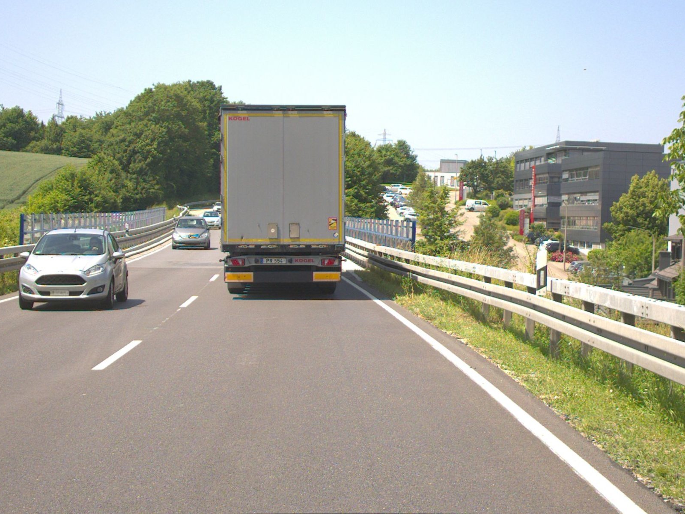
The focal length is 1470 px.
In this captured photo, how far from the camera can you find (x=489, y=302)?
2472 centimetres

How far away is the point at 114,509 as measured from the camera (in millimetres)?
7932

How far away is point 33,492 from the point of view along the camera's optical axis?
27.4ft

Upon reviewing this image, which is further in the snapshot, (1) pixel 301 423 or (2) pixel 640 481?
(1) pixel 301 423

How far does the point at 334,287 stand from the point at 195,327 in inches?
396

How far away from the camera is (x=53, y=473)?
911 cm

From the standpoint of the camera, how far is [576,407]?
12.6m

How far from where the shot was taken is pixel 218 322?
23105 mm

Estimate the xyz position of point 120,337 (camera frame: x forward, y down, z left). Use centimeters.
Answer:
(1998, 109, 302)

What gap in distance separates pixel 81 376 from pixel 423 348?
538 centimetres

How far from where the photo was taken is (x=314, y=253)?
108 feet

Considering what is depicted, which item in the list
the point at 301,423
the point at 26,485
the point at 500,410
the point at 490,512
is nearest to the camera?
the point at 490,512

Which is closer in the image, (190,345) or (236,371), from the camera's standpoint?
(236,371)

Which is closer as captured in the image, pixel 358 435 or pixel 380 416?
pixel 358 435

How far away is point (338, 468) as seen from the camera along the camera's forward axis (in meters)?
9.27

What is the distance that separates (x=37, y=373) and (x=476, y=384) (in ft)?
14.9

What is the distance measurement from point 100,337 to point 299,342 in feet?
9.04

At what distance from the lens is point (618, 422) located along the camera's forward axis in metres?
11.9

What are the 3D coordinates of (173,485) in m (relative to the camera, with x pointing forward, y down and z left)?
(8.73, 1.35, 1.00)

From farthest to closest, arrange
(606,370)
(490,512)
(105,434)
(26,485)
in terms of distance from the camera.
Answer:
(606,370)
(105,434)
(26,485)
(490,512)

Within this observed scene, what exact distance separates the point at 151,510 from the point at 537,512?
6.84 ft

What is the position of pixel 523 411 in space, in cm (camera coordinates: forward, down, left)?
(1237, 129, -153)

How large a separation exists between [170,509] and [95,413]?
14.1 feet
